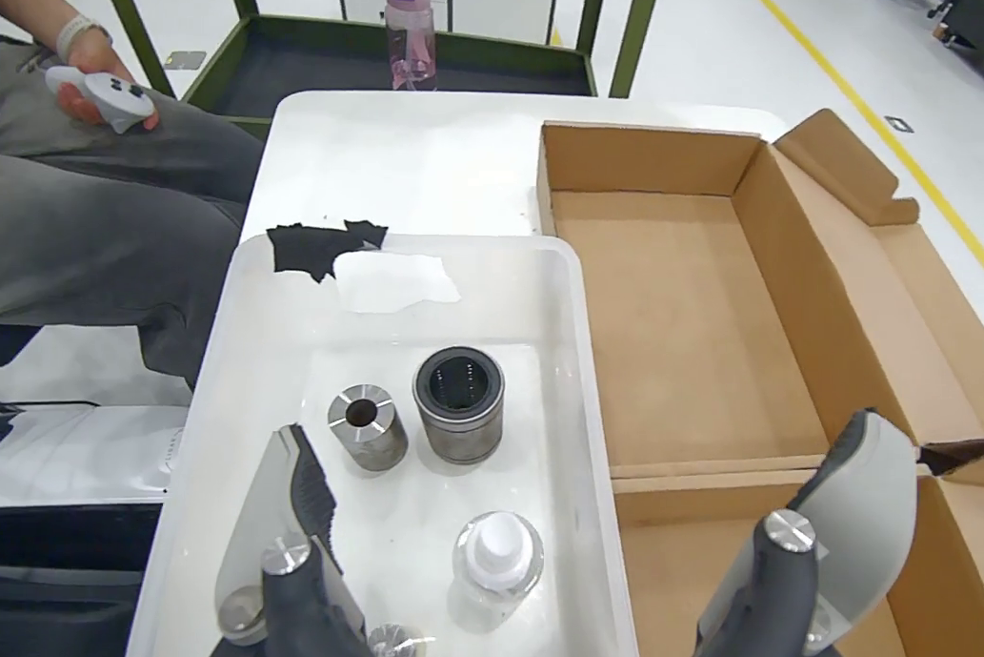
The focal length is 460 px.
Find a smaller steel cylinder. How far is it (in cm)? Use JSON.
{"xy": [367, 427], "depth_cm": 26.4}
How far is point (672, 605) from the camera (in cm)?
28.3
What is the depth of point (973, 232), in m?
1.619
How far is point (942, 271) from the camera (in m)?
0.491
